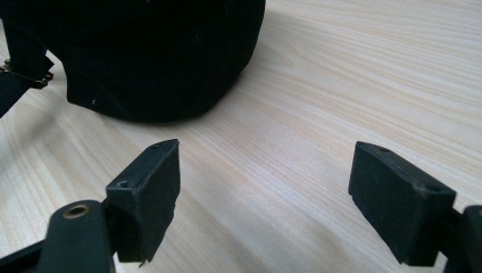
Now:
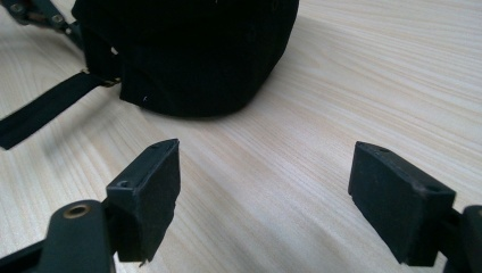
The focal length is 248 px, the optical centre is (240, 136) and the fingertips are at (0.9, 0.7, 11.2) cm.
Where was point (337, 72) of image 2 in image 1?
[310, 70]
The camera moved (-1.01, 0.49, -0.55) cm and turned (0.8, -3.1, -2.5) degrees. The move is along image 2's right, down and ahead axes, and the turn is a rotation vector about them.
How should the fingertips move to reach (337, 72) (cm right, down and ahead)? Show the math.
Same point in image 1: (310, 70)
Lens distortion: small
Without the rotation = (310, 70) rotated by (-0.8, 3.1, 2.5) degrees = (327, 76)
Shift in x = 327 - 337 = -10 px
Pixels from centre = 327 - 240 = 87 px
Depth = (focal length * move right - pixels from centre * move ahead) / shift = (248 * (-1.01) - 87 * (-0.55)) / (-10) = (-250.48 - (-47.85)) / (-10) = -202.63 / (-10) = 20.3 cm
Right of the camera = (x - centre x) * depth / focal length = (337 - 240) * 20.3 / 248 = 7.9 cm
Down from the camera = (y - centre y) * depth / focal length = (72 - 136) * 20.3 / 248 = -5.2 cm
Offset = (right, down, depth) - fingertips = (7.9, -5.2, 20.3) - (0.9, 0.7, 11.2) = (7.0, -5.9, 9.1) cm
If I closed now, would that point be between the fingertips? no
